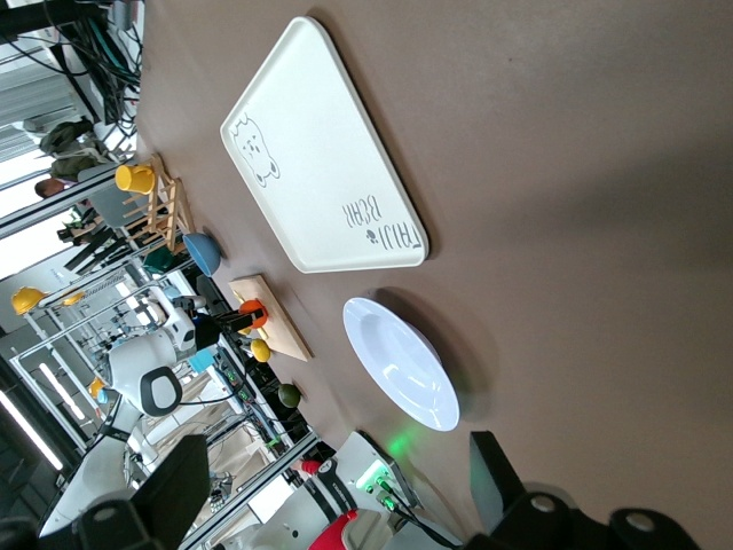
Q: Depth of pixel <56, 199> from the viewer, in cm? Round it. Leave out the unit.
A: 134
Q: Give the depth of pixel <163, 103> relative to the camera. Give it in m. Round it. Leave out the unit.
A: 0.90
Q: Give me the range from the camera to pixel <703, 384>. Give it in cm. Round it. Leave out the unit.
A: 30
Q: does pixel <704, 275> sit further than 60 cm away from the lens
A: no
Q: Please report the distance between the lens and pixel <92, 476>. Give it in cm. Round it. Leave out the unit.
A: 74
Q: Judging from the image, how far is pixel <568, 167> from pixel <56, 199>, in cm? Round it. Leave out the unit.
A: 151
